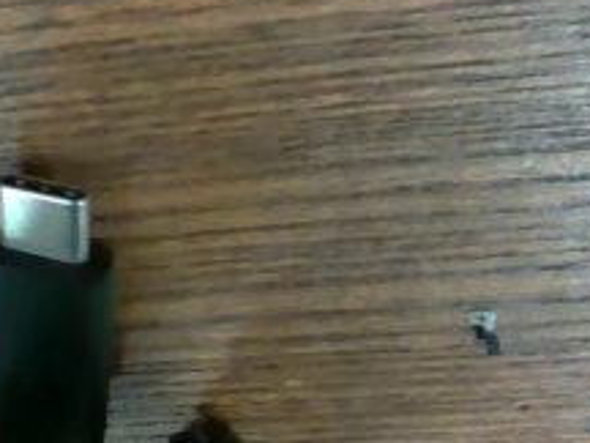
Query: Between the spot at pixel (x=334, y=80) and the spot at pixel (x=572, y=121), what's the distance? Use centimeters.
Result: 2.0 cm.
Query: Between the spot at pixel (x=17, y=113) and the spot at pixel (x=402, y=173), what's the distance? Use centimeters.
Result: 3.3 cm.
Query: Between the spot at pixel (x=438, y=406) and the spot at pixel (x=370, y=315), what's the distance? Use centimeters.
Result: 1.5 cm.
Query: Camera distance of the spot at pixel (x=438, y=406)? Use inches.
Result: 3.8 in.
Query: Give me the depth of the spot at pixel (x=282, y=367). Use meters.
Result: 0.092 m.
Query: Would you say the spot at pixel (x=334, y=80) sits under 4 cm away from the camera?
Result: No.
